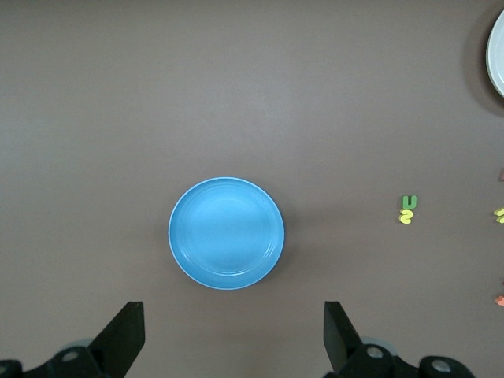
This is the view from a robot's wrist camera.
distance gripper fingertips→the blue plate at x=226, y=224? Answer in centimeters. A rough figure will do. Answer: 38 centimetres
